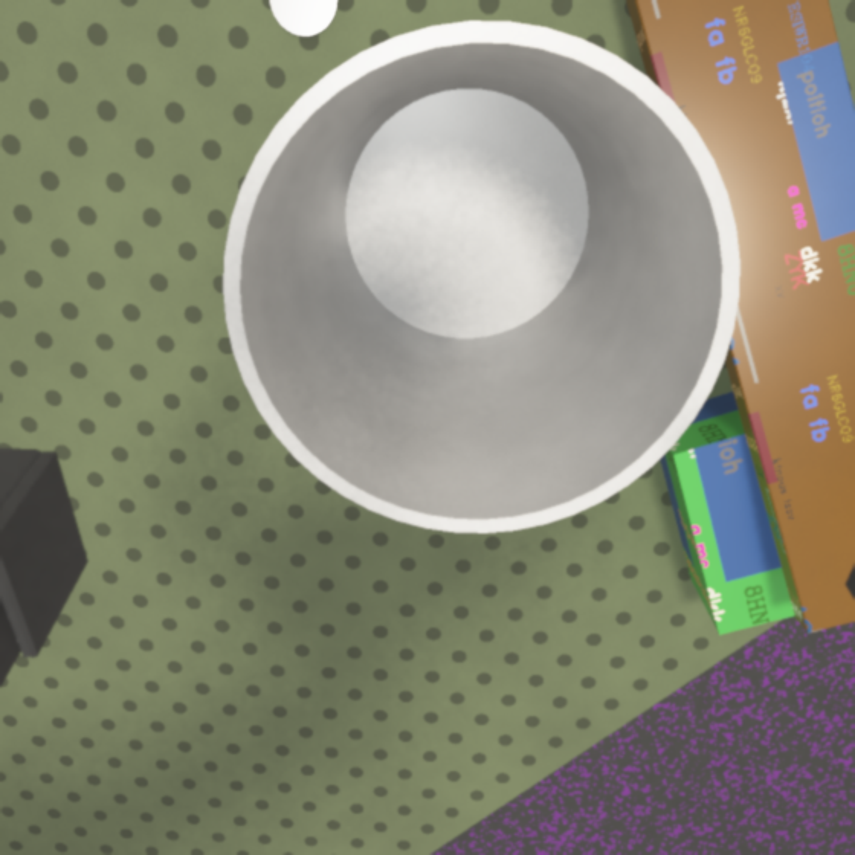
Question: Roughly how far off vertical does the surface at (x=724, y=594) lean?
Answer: approx. 90°

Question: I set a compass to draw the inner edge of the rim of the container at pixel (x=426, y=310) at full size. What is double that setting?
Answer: approx. 95 mm

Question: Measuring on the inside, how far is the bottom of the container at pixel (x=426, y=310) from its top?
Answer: approx. 136 mm

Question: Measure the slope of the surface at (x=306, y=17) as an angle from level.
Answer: approx. 0°

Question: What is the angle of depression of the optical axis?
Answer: approx. 68°

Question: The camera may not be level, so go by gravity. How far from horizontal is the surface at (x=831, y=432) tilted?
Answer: approx. 12°

